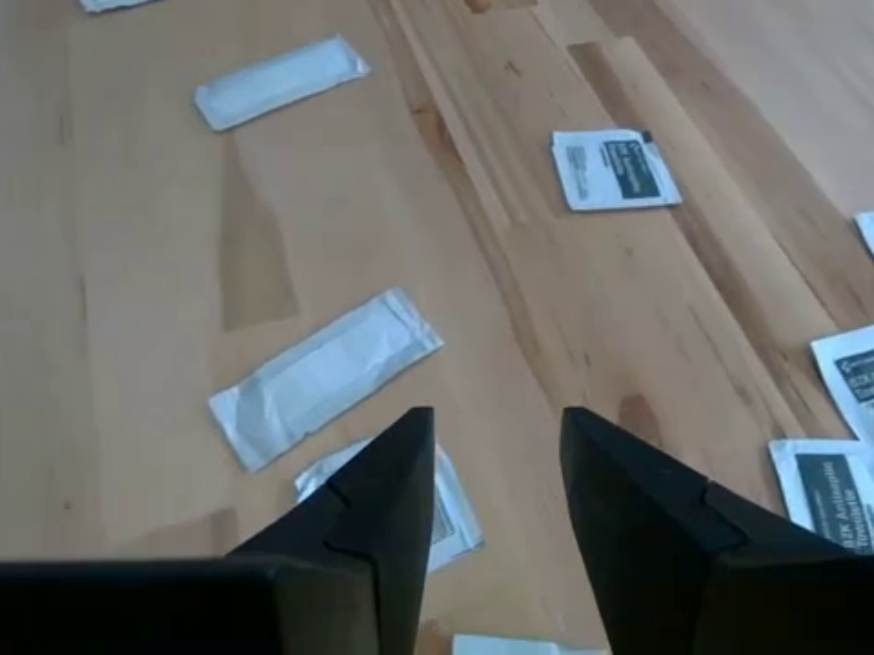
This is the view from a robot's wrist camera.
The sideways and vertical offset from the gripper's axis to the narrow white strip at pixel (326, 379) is 59 mm left and 44 mm down.
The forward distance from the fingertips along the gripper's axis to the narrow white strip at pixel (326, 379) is 112 mm.
